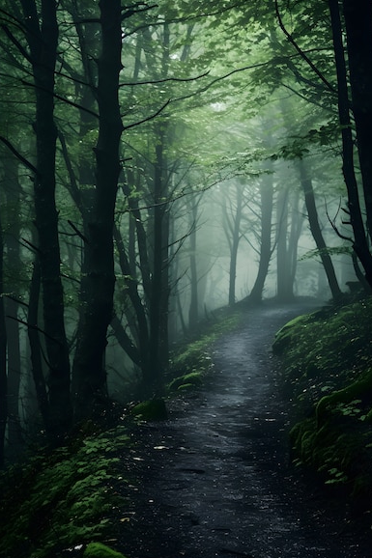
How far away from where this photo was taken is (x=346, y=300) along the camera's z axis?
16.5 meters

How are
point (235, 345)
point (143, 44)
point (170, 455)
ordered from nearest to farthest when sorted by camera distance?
point (170, 455)
point (143, 44)
point (235, 345)

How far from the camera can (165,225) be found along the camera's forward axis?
17049 millimetres

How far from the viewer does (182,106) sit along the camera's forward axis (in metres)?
12.1

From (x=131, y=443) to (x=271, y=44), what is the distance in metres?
9.24

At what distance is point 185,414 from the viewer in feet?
30.9

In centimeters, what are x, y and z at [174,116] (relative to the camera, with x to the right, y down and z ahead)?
(-26, -366, 1174)

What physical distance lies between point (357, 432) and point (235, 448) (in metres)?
2.18

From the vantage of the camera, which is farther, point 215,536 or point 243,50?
point 243,50

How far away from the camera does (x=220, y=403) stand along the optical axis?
10663 millimetres

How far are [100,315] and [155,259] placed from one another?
603 cm

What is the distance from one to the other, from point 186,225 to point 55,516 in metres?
32.8

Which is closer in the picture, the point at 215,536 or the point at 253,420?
the point at 215,536

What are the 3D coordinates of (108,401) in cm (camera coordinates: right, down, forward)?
(-131, 206, 876)

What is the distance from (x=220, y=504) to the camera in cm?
555

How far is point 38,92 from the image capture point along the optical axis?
28.0 feet

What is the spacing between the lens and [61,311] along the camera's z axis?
8423mm

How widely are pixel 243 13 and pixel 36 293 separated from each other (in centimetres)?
679

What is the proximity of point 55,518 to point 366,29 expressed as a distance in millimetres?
7077

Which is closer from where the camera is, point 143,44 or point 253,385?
point 253,385

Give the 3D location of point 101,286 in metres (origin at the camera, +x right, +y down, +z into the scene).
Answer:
(-1.39, 0.12, 8.59)

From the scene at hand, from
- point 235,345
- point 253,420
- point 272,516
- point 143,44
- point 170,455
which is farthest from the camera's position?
point 235,345

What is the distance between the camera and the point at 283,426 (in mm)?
8708
